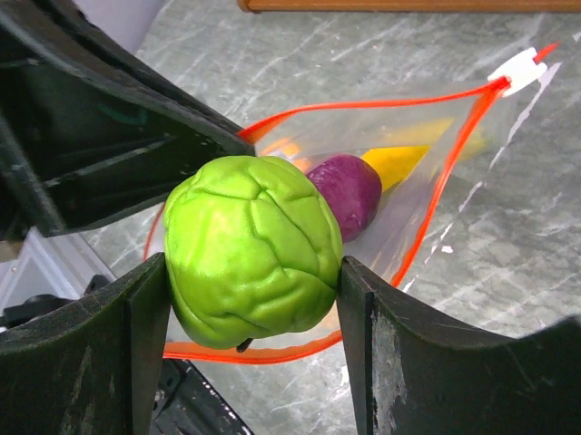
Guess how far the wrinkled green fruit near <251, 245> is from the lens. That's 4.5 inches.
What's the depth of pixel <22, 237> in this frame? Roughly 5.4 inches.
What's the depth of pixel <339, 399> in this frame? 14.2 inches from the camera.
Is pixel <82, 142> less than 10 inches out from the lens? yep
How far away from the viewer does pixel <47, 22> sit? 4.5 inches from the camera.
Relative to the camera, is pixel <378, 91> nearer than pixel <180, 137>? nope
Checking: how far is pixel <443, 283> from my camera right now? Close to 13.3 inches.
